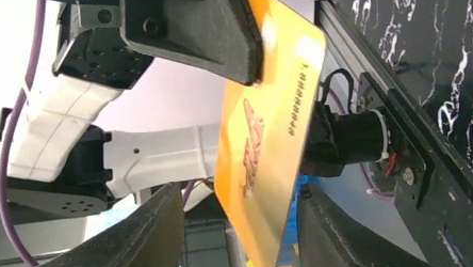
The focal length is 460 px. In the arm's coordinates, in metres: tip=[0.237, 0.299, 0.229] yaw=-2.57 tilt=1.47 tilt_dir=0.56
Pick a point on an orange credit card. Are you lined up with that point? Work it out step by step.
Orange credit card: pixel (267, 108)
Going straight down, the gripper lands at: (242, 187)
Offset right in the image ≈ -0.008 m (measured parallel to the ground, though from here the point appears right of the landing spot)
Offset up in the image ≈ 0.028 m
Image right, in the arm's axes = (cos(yaw), sin(yaw)) = (cos(-2.57), sin(-2.57)) = (-0.841, -0.541)
Image up, in the arm's axes = (-sin(yaw), cos(yaw)) = (0.541, -0.841)
Move = offset right · image right + offset up · image up = -0.008 · (-0.841, -0.541) + 0.028 · (0.541, -0.841) = (0.022, -0.019) m
Goal = tip + move = (0.237, 0.299) + (0.022, -0.019) = (0.259, 0.280) m
Length of the move = √(0.022² + (-0.019)²) = 0.029 m
Lined up (within 0.02 m)? 0.029 ≥ 0.02, so no
